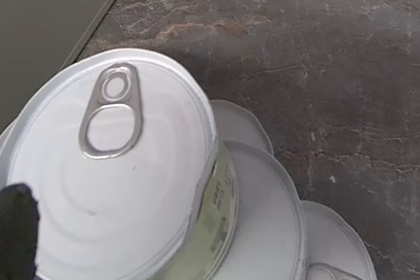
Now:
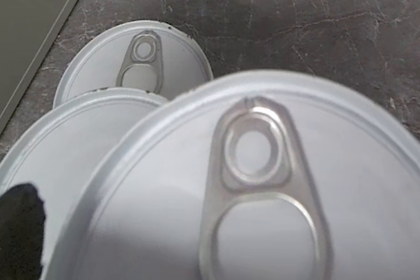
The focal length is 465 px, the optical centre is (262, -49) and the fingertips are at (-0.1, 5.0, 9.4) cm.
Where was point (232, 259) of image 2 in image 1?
[95, 132]
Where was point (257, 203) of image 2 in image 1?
[112, 109]
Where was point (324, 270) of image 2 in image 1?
[137, 136]
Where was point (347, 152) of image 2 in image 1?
[163, 89]
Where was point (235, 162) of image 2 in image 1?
[105, 91]
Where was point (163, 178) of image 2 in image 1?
[70, 100]
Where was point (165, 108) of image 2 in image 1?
[75, 68]
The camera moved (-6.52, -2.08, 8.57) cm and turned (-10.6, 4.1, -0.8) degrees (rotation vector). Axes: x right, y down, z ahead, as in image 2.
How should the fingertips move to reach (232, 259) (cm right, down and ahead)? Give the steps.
In image 1: (95, 132)
Lens distortion: small
Corrected for the turn = (95, 132) rotated by (10.6, -4.1, 0.8) degrees = (64, 40)
Parallax in y = 40 - 259 = -219 px
Pixels from centre = 40 - (-49) = 89 px
Depth = (focal length * move down - pixels from centre * move ahead) / parallax = (465 * (-2.08) - 89 * 8.57) / (-219) = (-967.2 - 762.73) / (-219) = -1729.93 / (-219) = 7.9 cm
Right of the camera ~ -0.5 cm
Down from the camera ~ 4.9 cm
From the fingertips = (right, down, depth) - fingertips = (-0.5, 4.9, 7.9) - (-0.1, 5.0, 9.4) = (-0.4, -0.1, -1.5) cm
If I closed now, would that point be between the fingertips? yes
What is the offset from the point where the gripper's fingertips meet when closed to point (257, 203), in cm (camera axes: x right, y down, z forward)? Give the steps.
In image 1: (112, 109)
Lens distortion: small
Corrected for the turn = (112, 109) rotated by (10.6, -4.1, 0.8) degrees = (80, 18)
Parallax in y = 18 - 203 = -185 px
Pixels from centre = 18 - (-49) = 67 px
Depth = (focal length * move down - pixels from centre * move ahead) / parallax = (465 * (-2.08) - 67 * 8.57) / (-185) = (-967.2 - 574.19) / (-185) = -1541.39 / (-185) = 8.3 cm
Right of the camera ~ -0.1 cm
Down from the camera ~ 4.2 cm
From the fingertips = (right, down, depth) - fingertips = (-0.1, 4.2, 8.3) - (-0.1, 5.0, 9.4) = (0.0, -0.8, -1.1) cm
If I closed now, would that point be between the fingertips? maybe
